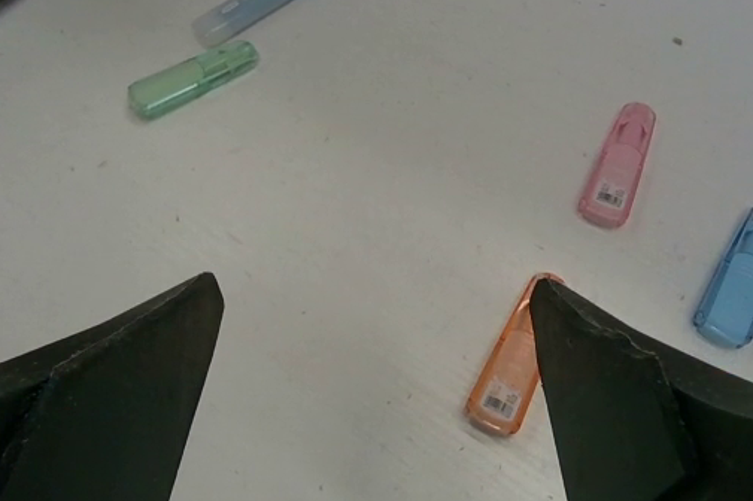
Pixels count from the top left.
(1) Need the left-right offset of the pink marker at (604,203) wrt the fingertips. Tell me briefly.
Solution: 11.7 centimeters to the right, approximately.
(2) Could you say whether the green marker at (187,81) or the blue marker at (734,300) is closer to the end effector tips? Answer in a sentence.
Solution: Go with the blue marker.
(3) The distance from the gripper fingertips to the orange marker at (498,401) is what? Answer in a sentence.
Solution: The fingertips are 14.8 centimeters from the orange marker at (498,401).
